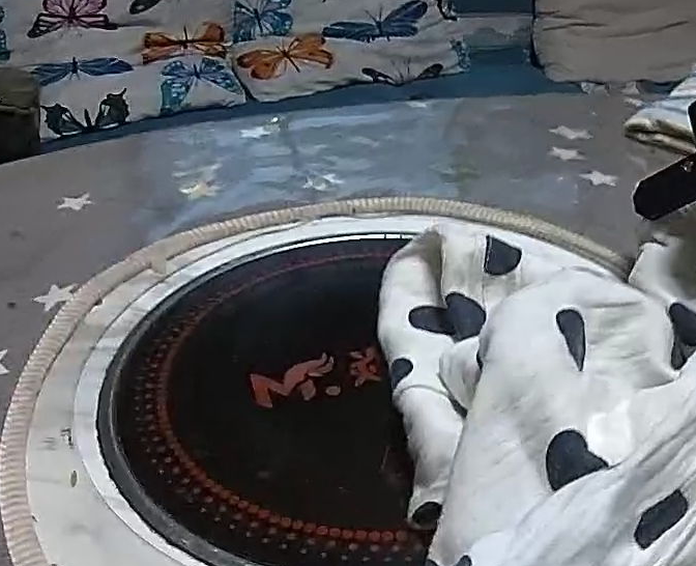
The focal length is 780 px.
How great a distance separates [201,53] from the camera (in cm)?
178.0

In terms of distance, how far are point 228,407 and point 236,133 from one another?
0.316m

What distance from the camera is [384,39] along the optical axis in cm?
189.3

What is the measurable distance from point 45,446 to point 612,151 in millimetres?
430

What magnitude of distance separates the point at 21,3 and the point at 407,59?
989 millimetres

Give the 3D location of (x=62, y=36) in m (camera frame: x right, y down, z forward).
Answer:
(-0.699, -0.616, 1.717)

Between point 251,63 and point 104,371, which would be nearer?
point 104,371

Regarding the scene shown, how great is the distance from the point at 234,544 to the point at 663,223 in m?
0.205

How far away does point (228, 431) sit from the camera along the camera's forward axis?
0.284m

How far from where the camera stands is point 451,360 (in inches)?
10.61

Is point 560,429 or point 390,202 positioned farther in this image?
point 390,202

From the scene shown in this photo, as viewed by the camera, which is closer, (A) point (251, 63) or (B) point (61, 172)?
(B) point (61, 172)

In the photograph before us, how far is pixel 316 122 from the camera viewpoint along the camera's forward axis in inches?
22.97

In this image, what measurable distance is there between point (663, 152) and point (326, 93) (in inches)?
52.51

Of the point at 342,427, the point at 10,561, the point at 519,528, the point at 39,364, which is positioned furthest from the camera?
the point at 39,364

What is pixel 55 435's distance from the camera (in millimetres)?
281

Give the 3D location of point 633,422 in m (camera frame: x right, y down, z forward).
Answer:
(0.074, 0.035, 0.188)

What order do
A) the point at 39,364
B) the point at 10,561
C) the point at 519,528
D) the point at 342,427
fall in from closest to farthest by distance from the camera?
the point at 519,528 < the point at 10,561 < the point at 342,427 < the point at 39,364

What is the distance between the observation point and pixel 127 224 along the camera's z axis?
1.441 feet

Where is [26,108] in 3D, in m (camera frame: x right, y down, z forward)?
(-0.677, -0.388, 1.495)

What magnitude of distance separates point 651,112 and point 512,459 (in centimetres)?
45.7

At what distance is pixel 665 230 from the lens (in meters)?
0.291

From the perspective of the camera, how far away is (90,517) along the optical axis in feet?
0.801
